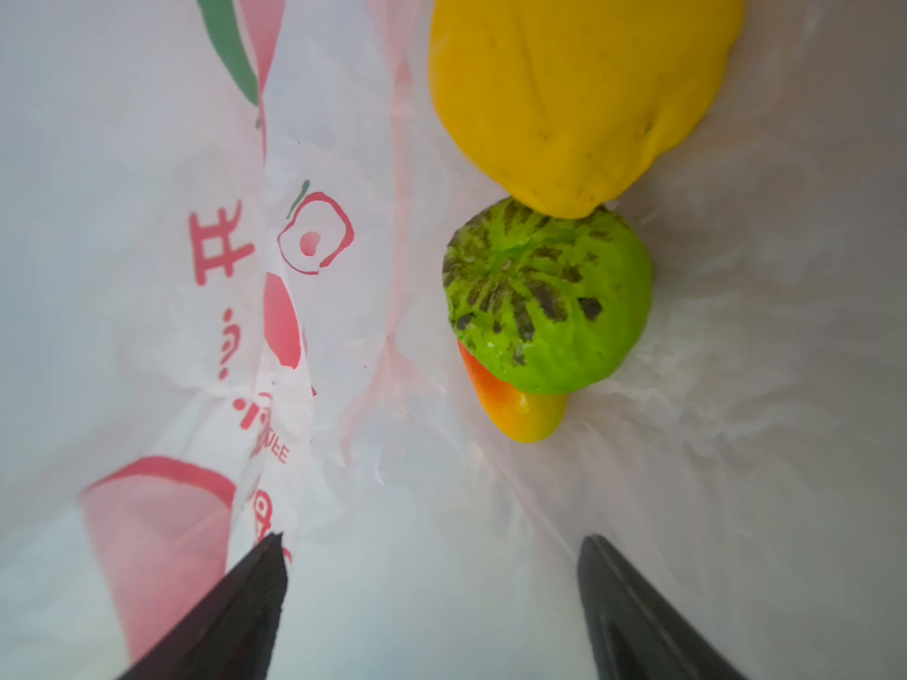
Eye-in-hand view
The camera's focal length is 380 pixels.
<question>left or right for the yellow fruit at column 572, row 87</question>
<answer>right</answer>
